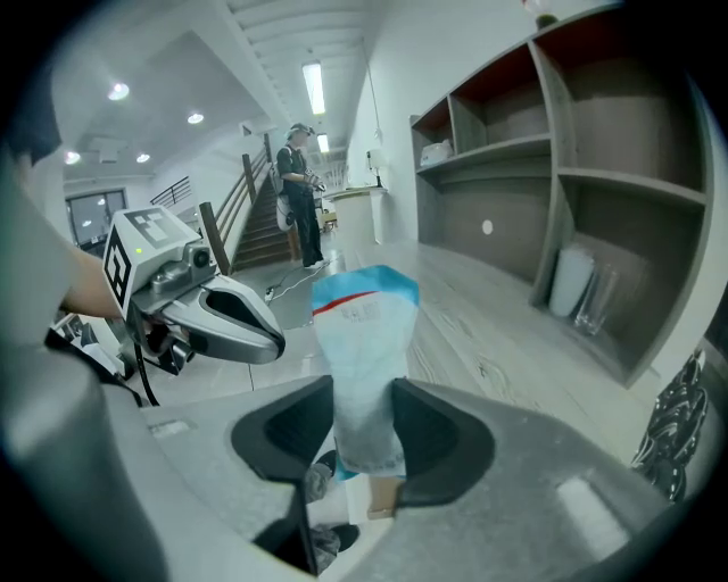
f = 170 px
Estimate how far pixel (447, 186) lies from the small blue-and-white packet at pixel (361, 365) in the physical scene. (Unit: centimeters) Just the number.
86.3
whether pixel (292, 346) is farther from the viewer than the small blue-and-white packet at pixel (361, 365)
Yes.
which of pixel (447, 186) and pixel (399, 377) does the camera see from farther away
pixel (447, 186)
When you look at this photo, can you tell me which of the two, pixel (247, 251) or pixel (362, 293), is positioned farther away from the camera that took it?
pixel (247, 251)
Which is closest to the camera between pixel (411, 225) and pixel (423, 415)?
pixel (423, 415)
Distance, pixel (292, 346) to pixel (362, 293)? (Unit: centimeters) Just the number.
118.9
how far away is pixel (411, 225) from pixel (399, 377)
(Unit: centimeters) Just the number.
124.2
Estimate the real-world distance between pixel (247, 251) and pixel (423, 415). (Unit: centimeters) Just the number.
356.3
